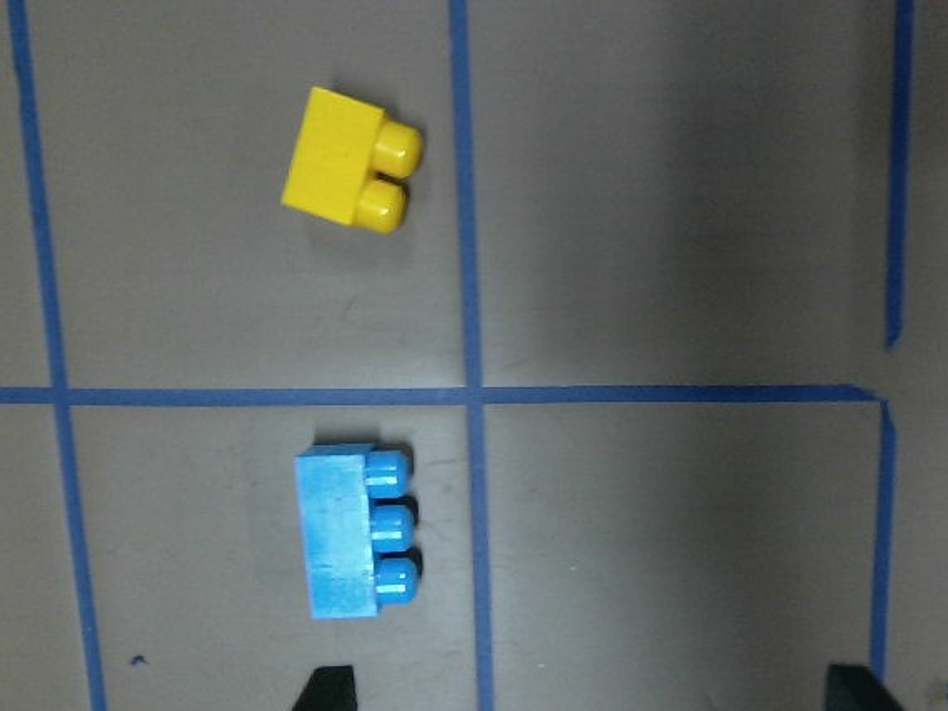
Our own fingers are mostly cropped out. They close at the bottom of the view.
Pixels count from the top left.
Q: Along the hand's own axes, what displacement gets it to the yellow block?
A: Left by 11.0 cm, up by 16.1 cm and forward by 25.3 cm
